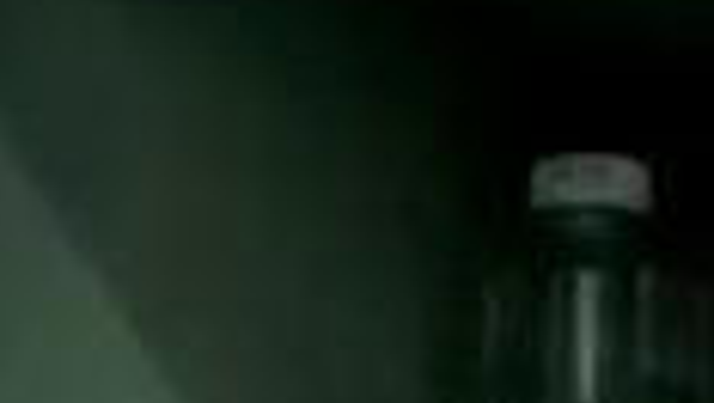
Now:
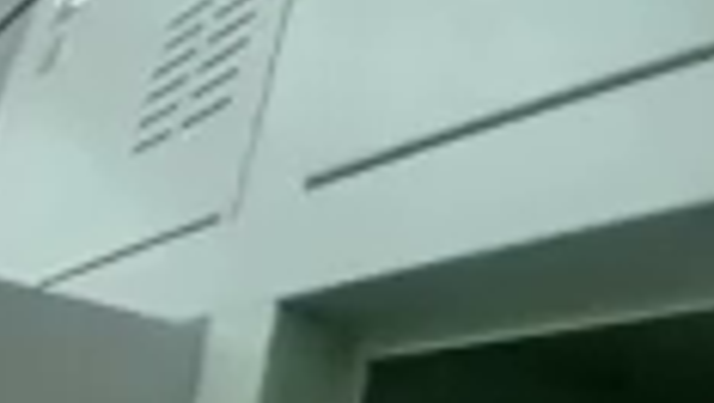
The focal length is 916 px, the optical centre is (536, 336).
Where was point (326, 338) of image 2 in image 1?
out of view
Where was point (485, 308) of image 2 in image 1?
out of view
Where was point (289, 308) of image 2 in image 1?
out of view
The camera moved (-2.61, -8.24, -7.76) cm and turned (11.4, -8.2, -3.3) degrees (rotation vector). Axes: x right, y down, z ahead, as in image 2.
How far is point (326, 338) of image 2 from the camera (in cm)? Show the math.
In image 1: out of view, so can't triangulate
Depth ≈ 22.4 cm
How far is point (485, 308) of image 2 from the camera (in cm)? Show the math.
In image 1: out of view, so can't triangulate
Depth ≈ 19.6 cm
